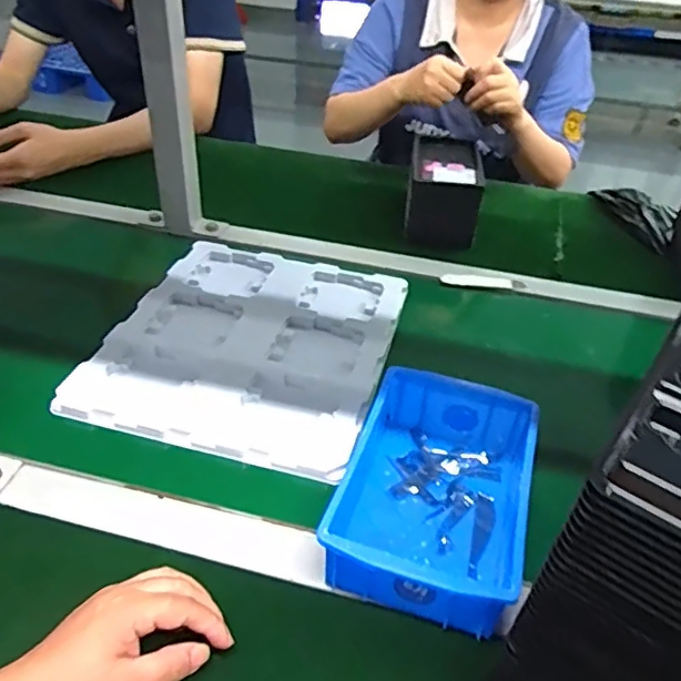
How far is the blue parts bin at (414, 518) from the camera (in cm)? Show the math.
Edges: (479, 384), (400, 611)
Actual size ≈ 18.7 cm
Size in pixels = √((479 − 400)² + (611 − 384)²) = 240 px
Focal length ≈ 620 px
Distance = focal length × actual size ÷ size in pixels = 620 × 18.7 ÷ 240 = 48.3 cm
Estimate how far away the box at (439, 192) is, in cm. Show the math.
Edges: (443, 137), (443, 249)
Actual size ≈ 16.1 cm
Size in pixels = 249 − 137 = 112 px
Distance = focal length × actual size ÷ size in pixels = 620 × 16.1 ÷ 112 = 89.1 cm
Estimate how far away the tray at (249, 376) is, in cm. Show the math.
Edges: (58, 385), (350, 456)
Actual size ≈ 32.0 cm
Size in pixels = √((350 − 58)² + (456 − 385)²) = 301 px
Distance = focal length × actual size ÷ size in pixels = 620 × 32.0 ÷ 301 = 65.9 cm
